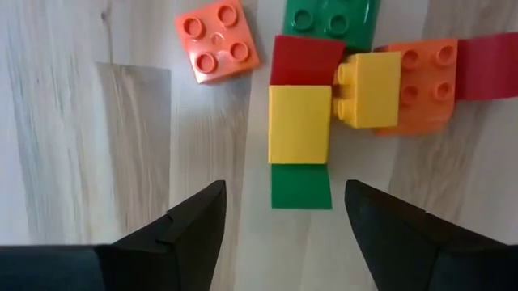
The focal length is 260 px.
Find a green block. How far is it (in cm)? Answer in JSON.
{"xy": [301, 189], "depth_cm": 13.2}
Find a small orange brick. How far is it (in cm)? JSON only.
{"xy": [213, 29], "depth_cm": 11.8}
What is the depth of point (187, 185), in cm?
15.7
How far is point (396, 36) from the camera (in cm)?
13.8
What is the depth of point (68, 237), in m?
0.165
